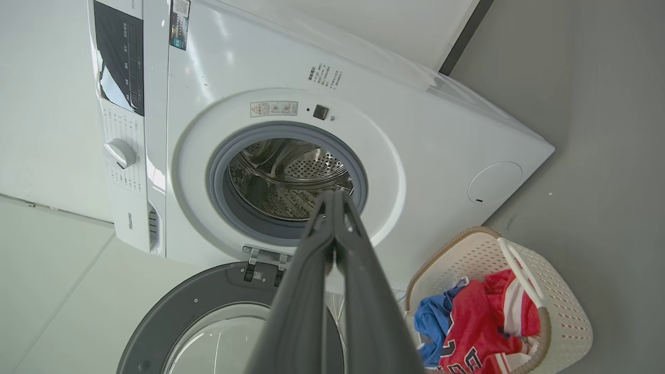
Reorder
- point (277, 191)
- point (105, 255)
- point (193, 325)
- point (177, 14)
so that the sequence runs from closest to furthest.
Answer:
point (177, 14)
point (193, 325)
point (277, 191)
point (105, 255)

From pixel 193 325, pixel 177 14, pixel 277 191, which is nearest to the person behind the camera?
pixel 177 14

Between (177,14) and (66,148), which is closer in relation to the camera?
(177,14)

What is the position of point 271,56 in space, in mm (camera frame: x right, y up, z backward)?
(-85, 186, -375)

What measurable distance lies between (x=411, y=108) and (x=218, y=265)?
1.969 feet

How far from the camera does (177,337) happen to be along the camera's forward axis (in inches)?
20.79

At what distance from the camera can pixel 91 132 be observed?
1.050 metres

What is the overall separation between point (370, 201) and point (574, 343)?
1.286 feet

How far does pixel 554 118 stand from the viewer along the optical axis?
0.541 metres

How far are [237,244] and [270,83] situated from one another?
0.430m

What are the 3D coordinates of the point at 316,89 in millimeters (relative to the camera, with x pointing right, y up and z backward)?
(-22, 148, -404)

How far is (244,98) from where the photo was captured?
16.87 inches

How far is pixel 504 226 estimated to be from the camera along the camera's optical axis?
1.921 feet

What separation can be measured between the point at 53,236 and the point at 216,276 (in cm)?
121.9

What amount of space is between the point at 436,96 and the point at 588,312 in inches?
16.96

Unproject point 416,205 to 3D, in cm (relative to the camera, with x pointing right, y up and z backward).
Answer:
(18.9, -4.9, -56.1)

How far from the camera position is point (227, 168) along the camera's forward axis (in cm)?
52.9

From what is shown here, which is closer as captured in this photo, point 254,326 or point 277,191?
point 254,326

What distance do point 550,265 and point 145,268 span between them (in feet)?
5.038

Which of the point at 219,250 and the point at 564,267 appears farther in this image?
the point at 219,250

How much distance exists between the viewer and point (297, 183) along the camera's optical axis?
38.52 inches

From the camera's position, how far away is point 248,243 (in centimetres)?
65.9

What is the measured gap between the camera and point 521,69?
0.656m
